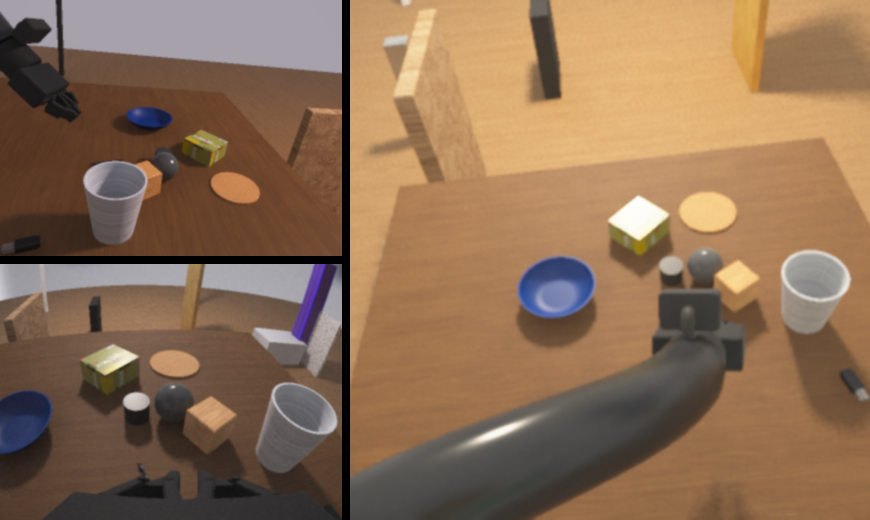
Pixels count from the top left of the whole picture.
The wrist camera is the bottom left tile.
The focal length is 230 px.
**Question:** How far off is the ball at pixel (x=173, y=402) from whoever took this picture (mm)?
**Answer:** 297 mm

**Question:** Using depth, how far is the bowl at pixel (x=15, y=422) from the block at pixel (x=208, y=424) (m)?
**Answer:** 0.293 m

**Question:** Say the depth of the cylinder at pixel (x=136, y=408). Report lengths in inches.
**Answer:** 12.1 in

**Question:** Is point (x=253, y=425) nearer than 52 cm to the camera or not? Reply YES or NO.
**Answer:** YES

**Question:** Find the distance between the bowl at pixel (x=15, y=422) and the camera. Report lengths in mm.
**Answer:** 299 mm

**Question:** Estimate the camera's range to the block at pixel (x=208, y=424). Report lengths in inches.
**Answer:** 10.6 in

